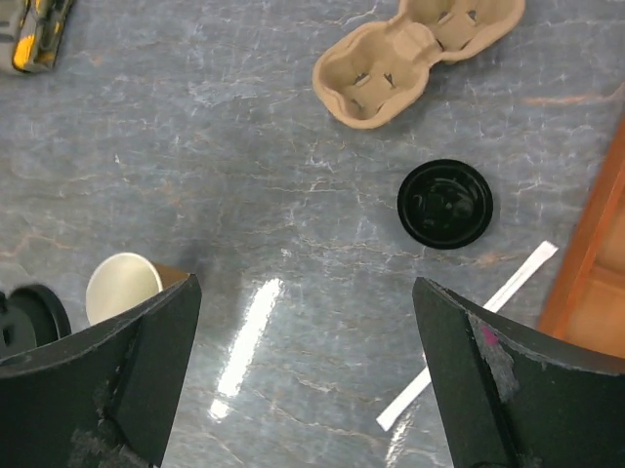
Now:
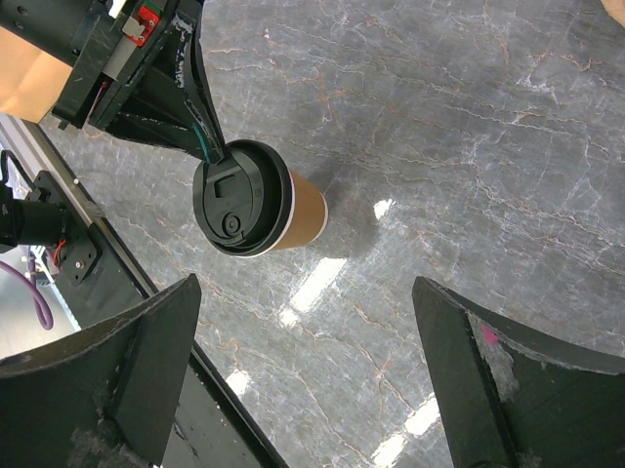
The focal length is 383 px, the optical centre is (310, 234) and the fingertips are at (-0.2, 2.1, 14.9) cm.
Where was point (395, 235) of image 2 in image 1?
[254, 291]
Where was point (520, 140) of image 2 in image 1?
[319, 201]
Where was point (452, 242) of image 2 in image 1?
[295, 284]
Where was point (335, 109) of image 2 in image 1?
[186, 207]
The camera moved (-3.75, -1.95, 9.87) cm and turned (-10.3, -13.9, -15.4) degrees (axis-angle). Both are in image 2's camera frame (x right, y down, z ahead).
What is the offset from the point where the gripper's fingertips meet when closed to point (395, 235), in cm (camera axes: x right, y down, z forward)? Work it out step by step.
Same point in image 1: (254, 291)
Lens distortion: small
With the camera's turn undone = (254, 291) rotated by (10.3, 13.9, 15.4) degrees = (343, 218)
Parallax in x = 343 - 395 = -52 px
Pixels from centre = 343 - 310 = 33 px
Depth = (focal length * move right - pixels from centre * move ahead) / parallax = (383 * (-3.75) - 33 * 9.87) / (-52) = (-1436.25 - 325.71) / (-52) = -1761.96 / (-52) = 33.9 cm
Right of the camera = (x - centre x) * depth / focal length = (395 - 310) * 33.9 / 383 = 7.5 cm
Down from the camera = (y - centre y) * depth / focal length = (235 - 234) * 33.9 / 383 = 0.1 cm
From the fingertips = (right, down, depth) - fingertips = (7.5, 0.1, 33.9) - (-0.2, 2.1, 14.9) = (7.7, -2.0, 19.0) cm
If I closed now, would that point be between the fingertips? no
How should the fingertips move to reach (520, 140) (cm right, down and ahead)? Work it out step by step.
Same point in image 1: (319, 201)
Lens distortion: small
With the camera's turn undone = (319, 201) rotated by (10.3, 13.9, 15.4) degrees = (434, 145)
Parallax in x = 434 - 520 = -86 px
Pixels from centre = 434 - 310 = 124 px
Depth = (focal length * move right - pixels from centre * move ahead) / parallax = (383 * (-3.75) - 124 * 9.87) / (-86) = (-1436.25 - 1223.88) / (-86) = -2660.13 / (-86) = 30.9 cm
Right of the camera: about 17.1 cm
Down from the camera: about -7.7 cm
From the fingertips = (right, down, depth) - fingertips = (17.1, -7.7, 30.9) - (-0.2, 2.1, 14.9) = (17.3, -9.8, 16.0) cm
If I closed now, would that point be between the fingertips? no
